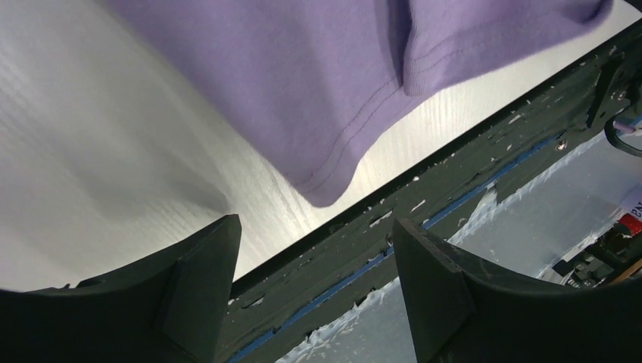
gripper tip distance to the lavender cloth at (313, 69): 66 mm
